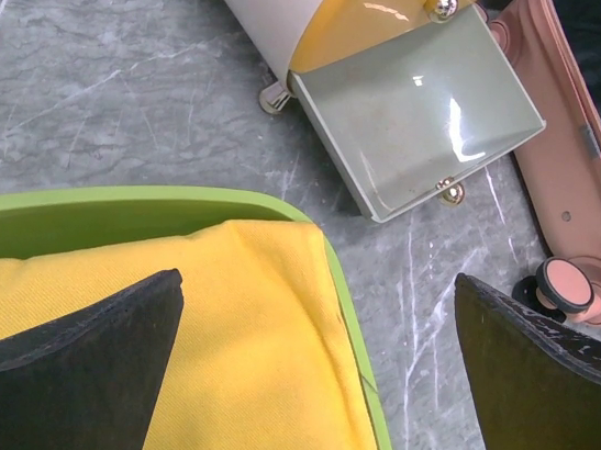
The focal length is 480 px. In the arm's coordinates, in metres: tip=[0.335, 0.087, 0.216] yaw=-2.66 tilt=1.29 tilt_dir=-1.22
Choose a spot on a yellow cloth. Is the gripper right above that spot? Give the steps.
Yellow cloth: pixel (259, 420)
Spot straight below the gripper: (229, 336)
Error right in the picture ≈ 0.019 m
Error up in the picture ≈ -0.043 m
Picture right, in the arm's axes = (cos(yaw), sin(yaw)) = (cos(-2.66), sin(-2.66)) = (-0.886, -0.463)
Picture up, in the arm's axes = (-sin(yaw), cos(yaw)) = (0.463, -0.886)
Move = error right · picture right + error up · picture up = 0.019 · (-0.886, -0.463) + (-0.043) · (0.463, -0.886) = (-0.037, 0.029) m
New position = tip + move = (0.335, 0.087) + (-0.037, 0.029) = (0.298, 0.116) m
Length of the move = √((-0.037)² + 0.029²) = 0.047 m
Lined up (within 0.02 m)? 0.047 ≥ 0.02, so no
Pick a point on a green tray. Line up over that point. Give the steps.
Green tray: pixel (11, 226)
Spot straight below the gripper: (229, 336)
Error right in the picture ≈ -0.112 m
Error up in the picture ≈ 0.046 m
Picture right, in the arm's axes = (cos(yaw), sin(yaw)) = (cos(-2.66), sin(-2.66)) = (-0.886, -0.463)
Picture up, in the arm's axes = (-sin(yaw), cos(yaw)) = (0.463, -0.886)
Move = error right · picture right + error up · picture up = -0.112 · (-0.886, -0.463) + 0.046 · (0.463, -0.886) = (0.121, 0.011) m
New position = tip + move = (0.335, 0.087) + (0.121, 0.011) = (0.456, 0.098) m
Length of the move = √(0.121² + 0.011²) = 0.121 m
Lined up already (within 0.02 m)? 0.121 ≥ 0.02, so no
